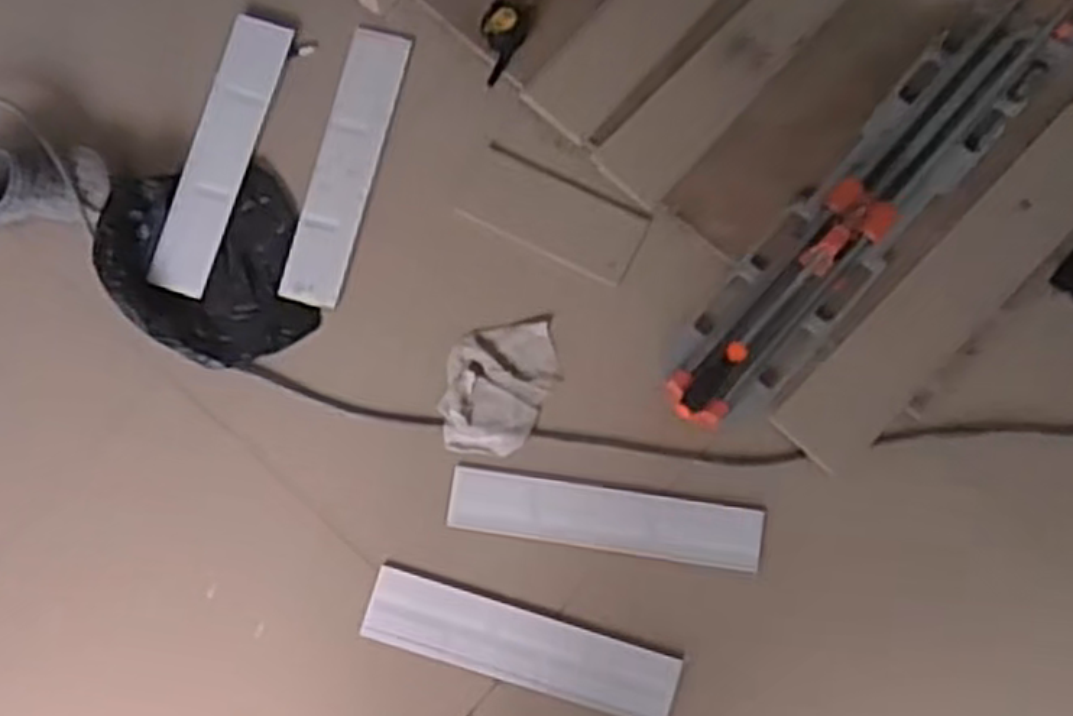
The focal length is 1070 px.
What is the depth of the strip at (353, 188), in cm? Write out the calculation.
Edges: (385, 31), (305, 305)
Physical size ≈ 38.6 cm
Size in the image = √((385 - 305)² + (305 - 31)²) = 285 px
Distance from the camera = focal length × physical size / size in the image = 1070 × 38.6 / 285 = 144.9 cm
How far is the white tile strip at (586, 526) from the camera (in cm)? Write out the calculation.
Edges: (449, 496), (762, 542)
Physical size ≈ 41.2 cm
Size in the image = √((762 - 449)² + (542 - 496)²) = 316 px
Distance from the camera = focal length × physical size / size in the image = 1070 × 41.2 / 316 = 139.5 cm
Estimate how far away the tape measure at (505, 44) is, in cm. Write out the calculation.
Edges: (509, 0), (489, 88)
Physical size ≈ 12.3 cm
Size in the image = √((509 - 489)² + (88 - 0)²) = 90 px
Distance from the camera = focal length × physical size / size in the image = 1070 × 12.3 / 90 = 146.2 cm
